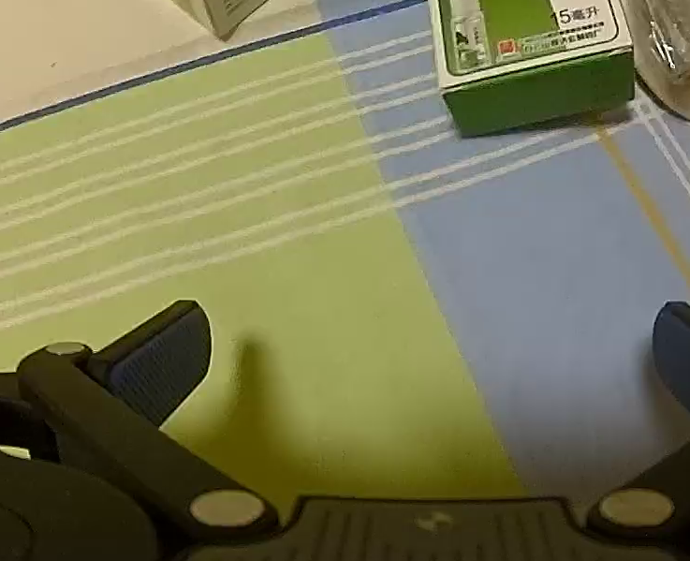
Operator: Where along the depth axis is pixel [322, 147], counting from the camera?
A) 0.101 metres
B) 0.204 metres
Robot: B
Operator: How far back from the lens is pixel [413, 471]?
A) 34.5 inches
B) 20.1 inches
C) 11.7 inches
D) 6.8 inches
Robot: D
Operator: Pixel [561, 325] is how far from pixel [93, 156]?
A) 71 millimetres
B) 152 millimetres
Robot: B
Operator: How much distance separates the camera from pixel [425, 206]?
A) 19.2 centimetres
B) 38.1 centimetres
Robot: A
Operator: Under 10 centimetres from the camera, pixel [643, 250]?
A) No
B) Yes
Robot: A
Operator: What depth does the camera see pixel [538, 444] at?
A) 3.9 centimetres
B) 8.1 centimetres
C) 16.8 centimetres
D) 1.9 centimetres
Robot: C
